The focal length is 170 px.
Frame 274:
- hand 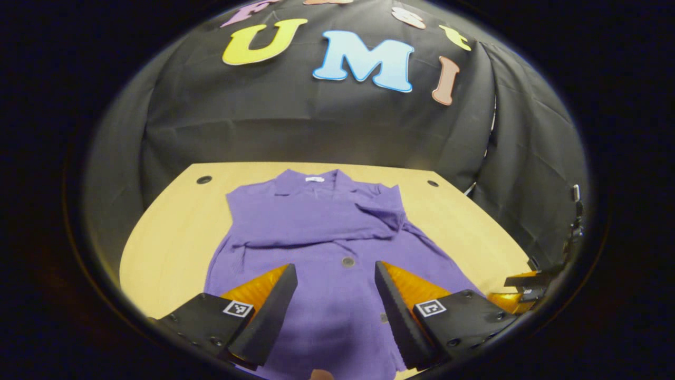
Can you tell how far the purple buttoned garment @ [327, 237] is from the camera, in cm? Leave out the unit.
30.1
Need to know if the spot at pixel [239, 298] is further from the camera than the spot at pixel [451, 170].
no
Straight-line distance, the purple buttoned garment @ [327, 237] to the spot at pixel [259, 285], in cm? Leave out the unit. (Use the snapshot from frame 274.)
20.7
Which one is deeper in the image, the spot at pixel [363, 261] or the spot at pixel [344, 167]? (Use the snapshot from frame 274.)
spot at pixel [344, 167]
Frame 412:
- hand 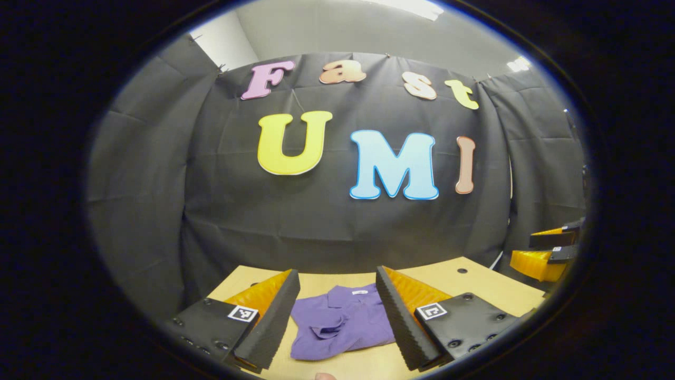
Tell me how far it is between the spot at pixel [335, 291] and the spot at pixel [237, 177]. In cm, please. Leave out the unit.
65.5
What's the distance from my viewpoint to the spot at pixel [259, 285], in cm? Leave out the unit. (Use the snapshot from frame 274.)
9.8
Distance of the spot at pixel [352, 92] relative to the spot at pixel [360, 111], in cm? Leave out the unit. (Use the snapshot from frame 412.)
13.9
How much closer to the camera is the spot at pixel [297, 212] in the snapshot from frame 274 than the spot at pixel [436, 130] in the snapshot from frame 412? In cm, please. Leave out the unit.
29.8
